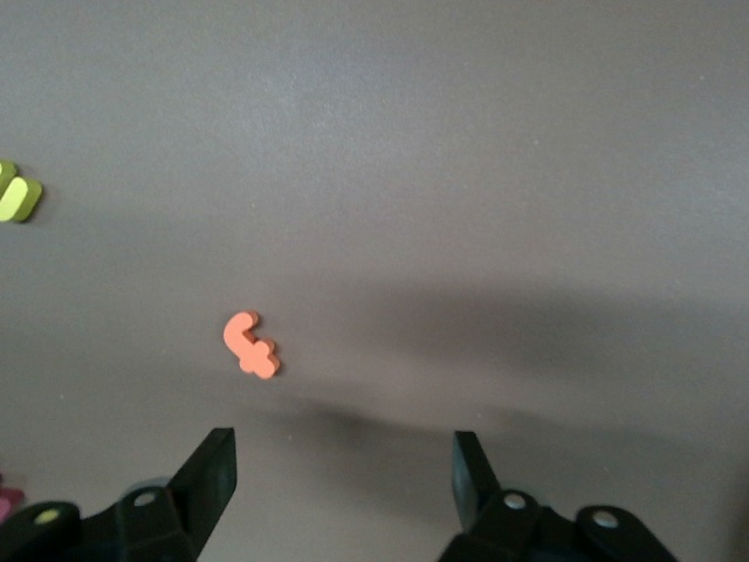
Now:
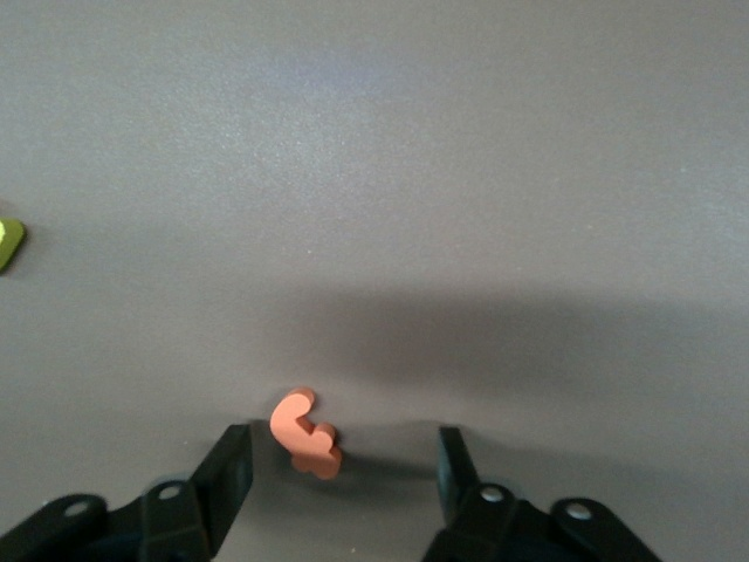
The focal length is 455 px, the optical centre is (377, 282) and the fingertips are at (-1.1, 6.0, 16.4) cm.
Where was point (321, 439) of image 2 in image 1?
[261, 347]
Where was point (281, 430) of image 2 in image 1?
[231, 339]
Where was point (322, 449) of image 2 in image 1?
[261, 354]
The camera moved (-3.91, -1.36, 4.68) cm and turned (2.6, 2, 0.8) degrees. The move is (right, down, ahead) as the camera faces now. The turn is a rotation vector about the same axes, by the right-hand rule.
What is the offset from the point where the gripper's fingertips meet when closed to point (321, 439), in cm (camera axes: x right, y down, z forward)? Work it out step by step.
Same point in image 1: (261, 347)
Lens distortion: small
With the camera's turn undone = (261, 347) rotated by (-2.6, -2, -0.8) degrees = (244, 371)
Parallax in x = 244 - 321 = -77 px
Pixels from centre = 244 - 377 = -133 px
Depth = (focal length * move right - pixels from centre * move ahead) / parallax = (455 * (-3.91) - (-133) * 4.68) / (-77) = (-1779.05 - (-622.44)) / (-77) = -1156.61 / (-77) = 15.0 cm
Right of the camera = (x - centre x) * depth / focal length = (321 - 377) * 15.0 / 455 = -1.8 cm
Down from the camera = (y - centre y) * depth / focal length = (439 - 282) * 15.0 / 455 = 5.2 cm
From the fingertips = (right, down, depth) - fingertips = (-1.8, 5.2, 15.0) - (-1.1, 6.0, 16.4) = (-0.7, -0.8, -1.4) cm
Would closing now pinch that exact spot? yes
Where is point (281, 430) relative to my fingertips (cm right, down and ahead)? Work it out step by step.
Same point in image 1: (231, 339)
Lens distortion: small
With the camera's turn undone = (231, 339) rotated by (-2.6, -2, -0.8) degrees = (213, 363)
Parallax in x = 213 - 281 = -68 px
Pixels from centre = 213 - 377 = -164 px
Depth = (focal length * move right - pixels from centre * move ahead) / parallax = (455 * (-3.91) - (-164) * 4.68) / (-68) = (-1779.05 - (-767.52)) / (-68) = -1011.53 / (-68) = 14.9 cm
Right of the camera = (x - centre x) * depth / focal length = (281 - 377) * 14.9 / 455 = -3.1 cm
Down from the camera = (y - centre y) * depth / focal length = (430 - 282) * 14.9 / 455 = 4.8 cm
From the fingertips = (right, down, depth) - fingertips = (-3.1, 4.8, 14.9) - (-1.1, 6.0, 16.4) = (-2.0, -1.2, -1.5) cm
Would closing now pinch that exact spot? maybe
